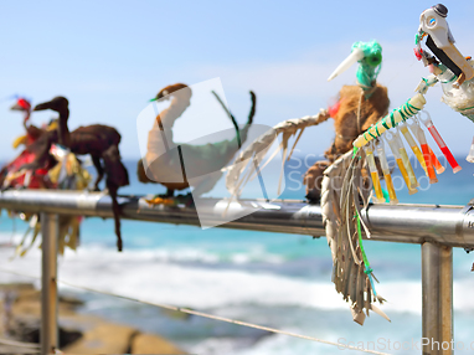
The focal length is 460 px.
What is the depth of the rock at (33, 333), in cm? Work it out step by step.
Opposite edges: (5, 325), (79, 338)
Real span ≈ 37.3 cm
Span in the image = √((79 - 5)² + (338 - 325)²) = 75 px
Depth = focal length × real span / span in the image = 460 × 37.3 / 75 = 228.8 cm
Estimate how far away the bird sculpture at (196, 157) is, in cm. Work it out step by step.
Opposite edges: (138, 179), (254, 94)
Real span ≈ 31.9 cm
Span in the image = √((254 - 138)² + (179 - 94)²) = 144 px
Depth = focal length × real span / span in the image = 460 × 31.9 / 144 = 101.9 cm
